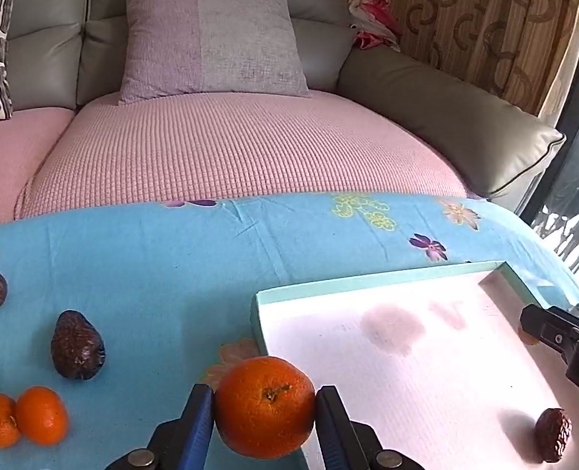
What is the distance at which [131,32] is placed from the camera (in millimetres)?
624

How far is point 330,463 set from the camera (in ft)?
0.279

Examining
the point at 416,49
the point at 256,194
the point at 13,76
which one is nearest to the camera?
the point at 256,194

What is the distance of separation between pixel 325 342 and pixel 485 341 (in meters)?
0.163

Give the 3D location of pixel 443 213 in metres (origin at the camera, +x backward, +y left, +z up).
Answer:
(-0.448, -0.215, 0.038)

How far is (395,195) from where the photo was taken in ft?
1.479

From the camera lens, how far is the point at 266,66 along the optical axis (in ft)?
2.240

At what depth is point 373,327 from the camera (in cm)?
25.9

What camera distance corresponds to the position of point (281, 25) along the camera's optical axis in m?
0.716

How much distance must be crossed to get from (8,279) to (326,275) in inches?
11.22

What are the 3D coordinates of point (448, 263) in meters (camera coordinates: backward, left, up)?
(-0.356, -0.179, -0.025)

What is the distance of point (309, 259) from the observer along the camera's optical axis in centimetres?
30.9

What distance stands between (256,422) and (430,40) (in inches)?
55.33

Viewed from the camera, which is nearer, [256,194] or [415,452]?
[415,452]

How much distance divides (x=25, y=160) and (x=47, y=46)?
0.439m

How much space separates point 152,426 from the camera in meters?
0.167

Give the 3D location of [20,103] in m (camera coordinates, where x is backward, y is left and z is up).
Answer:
(-0.613, 0.639, 0.371)

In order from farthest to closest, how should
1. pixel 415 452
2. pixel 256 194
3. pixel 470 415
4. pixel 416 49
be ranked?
pixel 416 49 → pixel 256 194 → pixel 470 415 → pixel 415 452

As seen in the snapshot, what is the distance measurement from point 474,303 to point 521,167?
447 mm

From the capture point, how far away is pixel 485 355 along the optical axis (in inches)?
10.11

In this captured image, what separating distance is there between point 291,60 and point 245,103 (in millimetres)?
194

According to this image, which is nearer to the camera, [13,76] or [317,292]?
[317,292]

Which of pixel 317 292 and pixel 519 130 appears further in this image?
pixel 519 130
